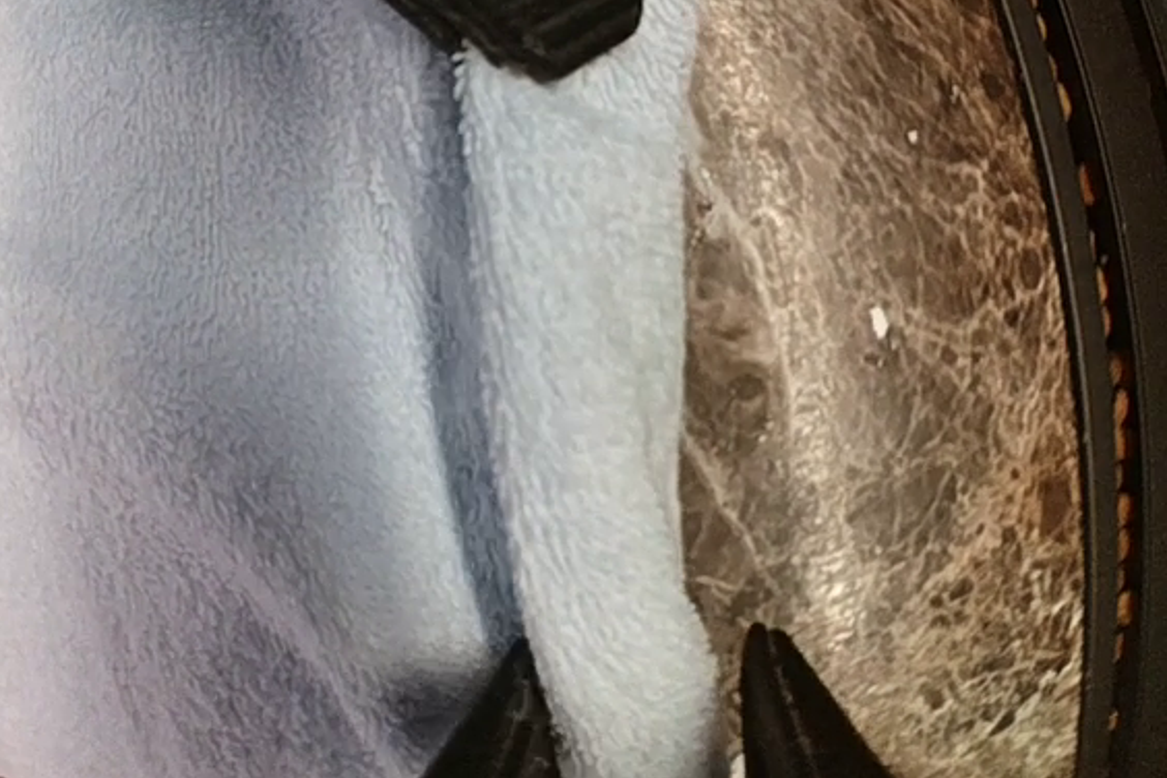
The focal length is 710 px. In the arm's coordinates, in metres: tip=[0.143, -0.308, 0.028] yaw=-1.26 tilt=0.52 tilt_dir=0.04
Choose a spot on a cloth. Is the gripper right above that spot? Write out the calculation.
Cloth: pixel (338, 317)
Spot straight below the gripper: (653, 664)
Error right in the picture: about -0.043 m
Error up in the picture: about 0.050 m
Picture right, in the arm's axes = (cos(yaw), sin(yaw)) = (cos(-1.26), sin(-1.26)) = (0.306, -0.952)
Picture up, in the arm's axes = (-sin(yaw), cos(yaw)) = (0.952, 0.306)
Move = error right * picture right + error up * picture up = -0.043 * (0.306, -0.952) + 0.050 * (0.952, 0.306) = (0.034, 0.056) m
Goal = tip + move = (0.143, -0.308) + (0.034, 0.056) = (0.177, -0.252) m
Length of the move = sqrt(0.034^2 + 0.056^2) = 0.066 m
Lined up (within 0.02 m)? 0.066 >= 0.02, so no
